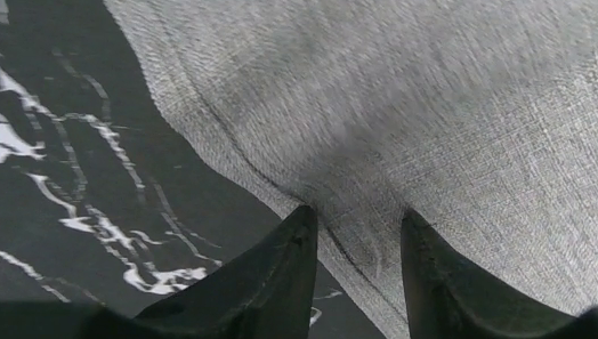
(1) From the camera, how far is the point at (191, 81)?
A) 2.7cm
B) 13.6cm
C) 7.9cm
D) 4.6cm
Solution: B
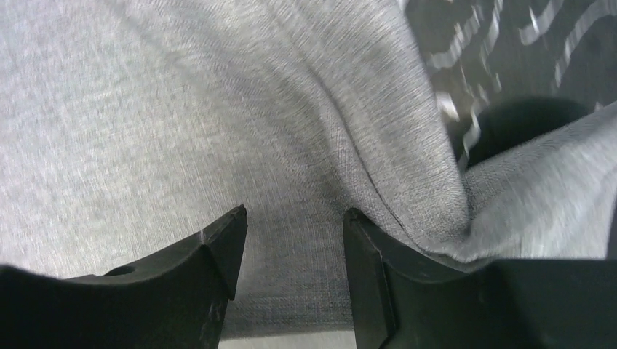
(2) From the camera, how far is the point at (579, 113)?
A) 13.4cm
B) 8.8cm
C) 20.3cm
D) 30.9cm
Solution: A
